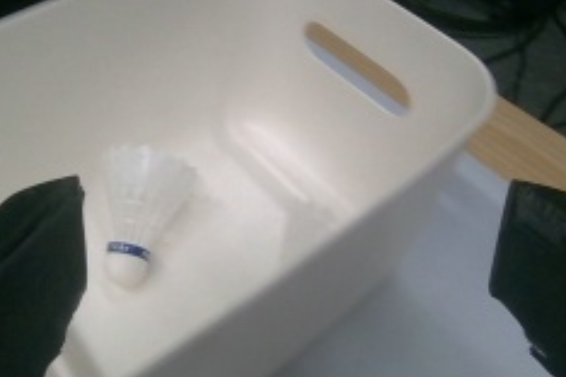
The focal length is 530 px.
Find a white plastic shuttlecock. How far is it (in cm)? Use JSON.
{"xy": [148, 177], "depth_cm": 35.9}
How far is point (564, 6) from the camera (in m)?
1.57
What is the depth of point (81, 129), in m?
0.32
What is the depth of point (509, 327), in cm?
31.1
